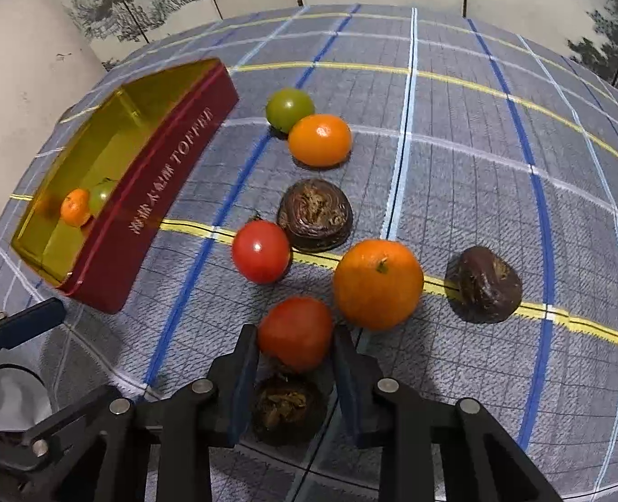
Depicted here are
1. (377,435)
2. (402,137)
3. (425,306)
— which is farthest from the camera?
(402,137)

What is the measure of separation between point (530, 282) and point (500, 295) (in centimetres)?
4.9

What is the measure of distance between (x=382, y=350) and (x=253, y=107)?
22.4 centimetres

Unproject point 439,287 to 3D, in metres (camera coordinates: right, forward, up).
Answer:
(0.068, 0.133, -0.018)

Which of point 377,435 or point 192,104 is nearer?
point 377,435

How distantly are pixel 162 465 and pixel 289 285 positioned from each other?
0.112m

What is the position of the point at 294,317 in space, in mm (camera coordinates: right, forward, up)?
(-5, 105, -26)

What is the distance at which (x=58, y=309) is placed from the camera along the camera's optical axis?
0.385 ft

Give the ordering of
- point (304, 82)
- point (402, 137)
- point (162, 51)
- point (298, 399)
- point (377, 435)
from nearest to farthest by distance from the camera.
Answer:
point (377, 435), point (298, 399), point (402, 137), point (304, 82), point (162, 51)

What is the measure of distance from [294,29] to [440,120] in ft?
0.972

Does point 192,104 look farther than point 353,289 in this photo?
Yes

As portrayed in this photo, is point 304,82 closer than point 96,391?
No

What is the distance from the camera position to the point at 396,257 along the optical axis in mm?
112

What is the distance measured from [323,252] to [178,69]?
0.247 metres

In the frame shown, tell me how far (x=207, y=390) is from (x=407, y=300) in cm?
8.2

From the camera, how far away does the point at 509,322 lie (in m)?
0.116

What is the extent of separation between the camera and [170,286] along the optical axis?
158 mm

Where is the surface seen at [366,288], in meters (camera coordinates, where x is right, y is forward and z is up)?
(0.023, 0.110, -0.015)

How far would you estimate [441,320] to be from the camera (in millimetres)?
125

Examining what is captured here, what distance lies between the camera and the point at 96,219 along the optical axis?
0.130m

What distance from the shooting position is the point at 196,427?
5.7 centimetres

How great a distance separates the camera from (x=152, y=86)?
0.811ft

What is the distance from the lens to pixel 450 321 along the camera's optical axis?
0.124 metres
